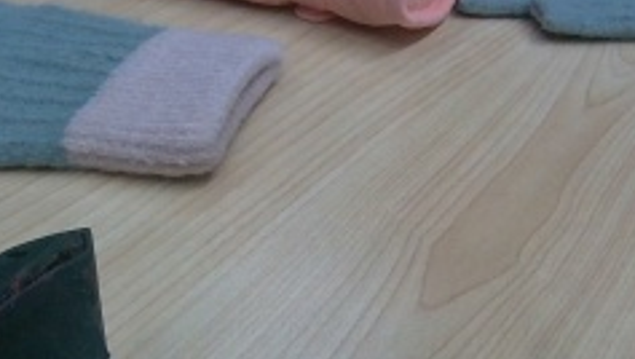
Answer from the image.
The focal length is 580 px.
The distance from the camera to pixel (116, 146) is 19.2 centimeters.
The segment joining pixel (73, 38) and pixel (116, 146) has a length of 7.8 centimeters.
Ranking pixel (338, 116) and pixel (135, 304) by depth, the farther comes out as pixel (338, 116).
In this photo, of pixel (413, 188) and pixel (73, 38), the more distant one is pixel (73, 38).
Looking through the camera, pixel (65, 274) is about 7.8 centimeters away.
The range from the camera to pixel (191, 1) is 30.2 centimeters.
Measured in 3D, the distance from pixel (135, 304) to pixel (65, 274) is 7.8 centimeters.
